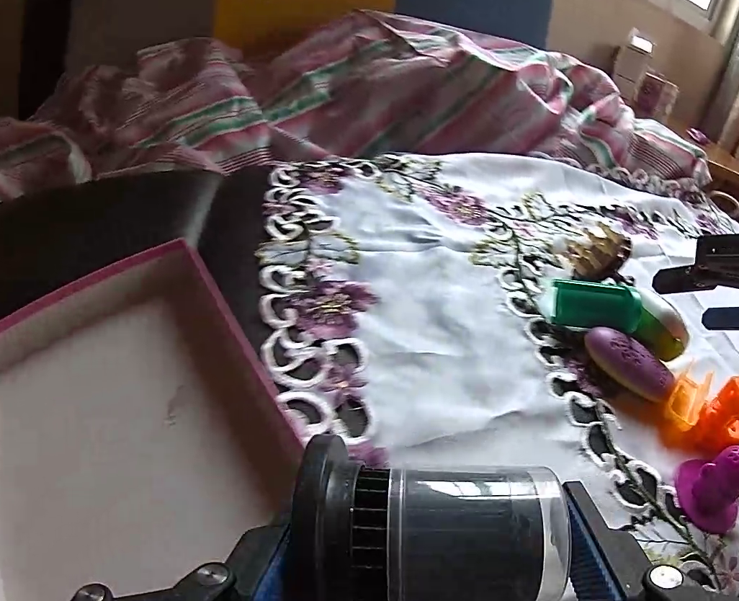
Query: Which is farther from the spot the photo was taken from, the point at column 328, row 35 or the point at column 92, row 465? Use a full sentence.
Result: Of the pair the point at column 328, row 35 and the point at column 92, row 465, the one farther out is the point at column 328, row 35.
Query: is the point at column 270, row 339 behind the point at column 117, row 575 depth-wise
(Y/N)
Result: Y
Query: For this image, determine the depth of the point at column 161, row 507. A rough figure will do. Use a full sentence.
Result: The camera's distance to the point at column 161, row 507 comes out to 179 mm.
